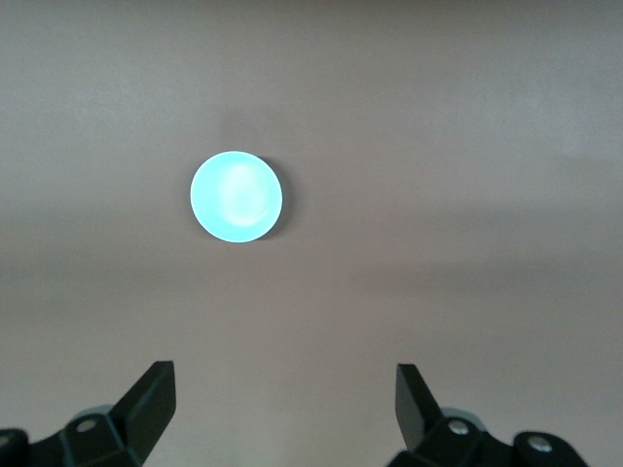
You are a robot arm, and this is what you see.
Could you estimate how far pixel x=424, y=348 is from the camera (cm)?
58.2 cm
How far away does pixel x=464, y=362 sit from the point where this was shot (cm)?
58.7 cm
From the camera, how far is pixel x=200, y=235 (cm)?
54.8 cm
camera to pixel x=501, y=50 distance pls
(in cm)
48.6 cm
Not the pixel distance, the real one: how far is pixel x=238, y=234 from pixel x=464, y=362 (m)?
0.399 m
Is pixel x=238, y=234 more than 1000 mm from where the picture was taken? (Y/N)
N
